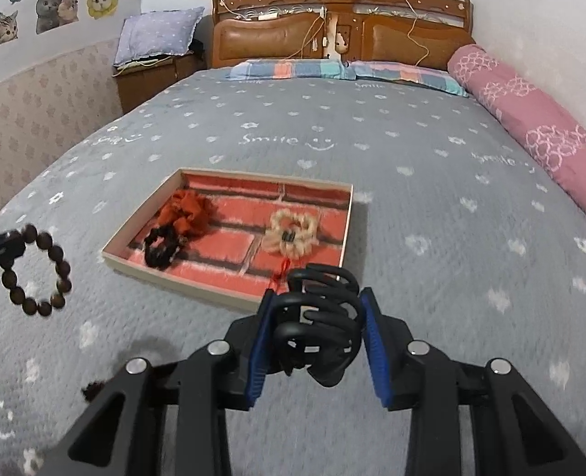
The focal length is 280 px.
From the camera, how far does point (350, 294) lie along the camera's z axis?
10.0 centimetres

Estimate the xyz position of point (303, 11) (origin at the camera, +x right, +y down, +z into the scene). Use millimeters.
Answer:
(36, -1465, 1400)

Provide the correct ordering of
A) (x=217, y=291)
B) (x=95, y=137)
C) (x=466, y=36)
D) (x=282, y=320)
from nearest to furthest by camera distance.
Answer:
(x=282, y=320) → (x=217, y=291) → (x=95, y=137) → (x=466, y=36)

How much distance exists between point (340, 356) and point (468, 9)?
7.147 feet

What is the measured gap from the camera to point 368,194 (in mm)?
478

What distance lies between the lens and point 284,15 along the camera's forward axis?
1.421 meters

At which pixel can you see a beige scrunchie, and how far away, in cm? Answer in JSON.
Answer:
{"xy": [291, 232], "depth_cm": 37.9}

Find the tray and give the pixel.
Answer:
(344,214)

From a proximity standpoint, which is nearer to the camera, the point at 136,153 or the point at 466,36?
the point at 136,153

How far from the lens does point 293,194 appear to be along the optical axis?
47.4 cm

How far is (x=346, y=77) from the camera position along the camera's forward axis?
1.224 metres

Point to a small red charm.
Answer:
(282, 271)

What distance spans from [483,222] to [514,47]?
4.141ft

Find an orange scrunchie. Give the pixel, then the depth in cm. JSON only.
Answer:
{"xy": [188, 207], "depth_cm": 39.8}

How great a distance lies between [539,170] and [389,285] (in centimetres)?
66.1

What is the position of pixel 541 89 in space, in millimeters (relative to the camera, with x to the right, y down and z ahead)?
(1033, -615, 705)

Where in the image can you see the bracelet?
(44, 271)

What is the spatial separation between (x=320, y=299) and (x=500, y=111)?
1.171m

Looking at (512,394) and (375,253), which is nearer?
(512,394)

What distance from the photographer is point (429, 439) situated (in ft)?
0.133

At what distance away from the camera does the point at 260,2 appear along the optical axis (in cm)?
140.8

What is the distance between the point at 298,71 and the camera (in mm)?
1264

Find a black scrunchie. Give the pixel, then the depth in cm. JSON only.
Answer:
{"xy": [161, 248], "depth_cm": 36.3}
